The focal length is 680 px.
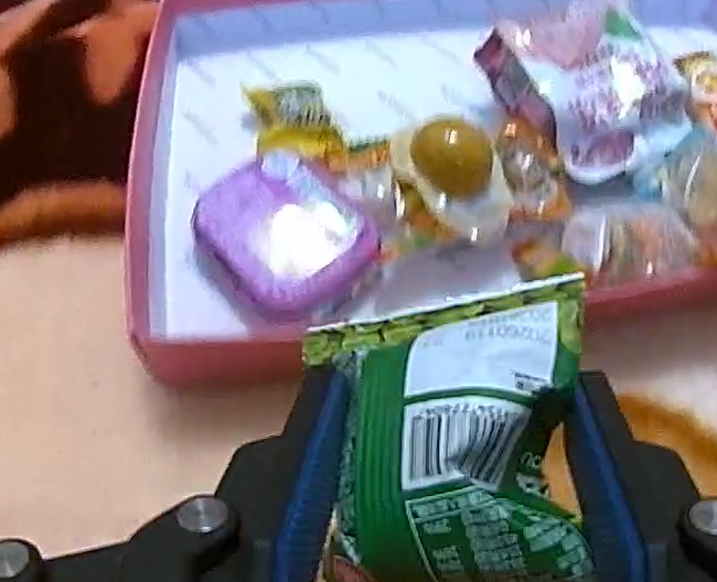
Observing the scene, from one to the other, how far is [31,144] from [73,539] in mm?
165

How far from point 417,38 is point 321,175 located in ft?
0.355

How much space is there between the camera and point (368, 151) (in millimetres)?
218

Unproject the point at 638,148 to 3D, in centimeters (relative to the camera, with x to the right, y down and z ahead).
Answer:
(10.3, -5.2, 23.2)

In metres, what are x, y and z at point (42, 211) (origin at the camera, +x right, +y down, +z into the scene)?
(-0.124, -0.028, 0.242)

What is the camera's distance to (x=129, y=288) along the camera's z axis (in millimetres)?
184

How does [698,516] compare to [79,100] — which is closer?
[698,516]

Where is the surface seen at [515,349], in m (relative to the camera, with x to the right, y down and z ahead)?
(0.026, 0.010, 0.111)

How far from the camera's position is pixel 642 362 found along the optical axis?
206 mm

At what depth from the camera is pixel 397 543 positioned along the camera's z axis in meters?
0.100

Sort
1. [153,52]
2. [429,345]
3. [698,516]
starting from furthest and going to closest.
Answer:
[153,52], [429,345], [698,516]

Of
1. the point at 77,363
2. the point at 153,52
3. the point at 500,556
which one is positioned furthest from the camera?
the point at 153,52

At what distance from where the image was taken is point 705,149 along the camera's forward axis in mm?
201

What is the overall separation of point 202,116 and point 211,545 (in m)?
0.217

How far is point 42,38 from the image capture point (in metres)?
0.301

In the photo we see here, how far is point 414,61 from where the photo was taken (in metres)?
0.281

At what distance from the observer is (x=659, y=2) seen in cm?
29.5

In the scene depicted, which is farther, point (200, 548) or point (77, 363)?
point (77, 363)

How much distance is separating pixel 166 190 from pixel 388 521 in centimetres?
17.4

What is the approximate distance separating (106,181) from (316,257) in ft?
0.328

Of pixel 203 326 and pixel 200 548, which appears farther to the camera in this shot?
pixel 203 326

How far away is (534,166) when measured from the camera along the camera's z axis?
0.225m

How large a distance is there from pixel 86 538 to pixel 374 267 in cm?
12.2
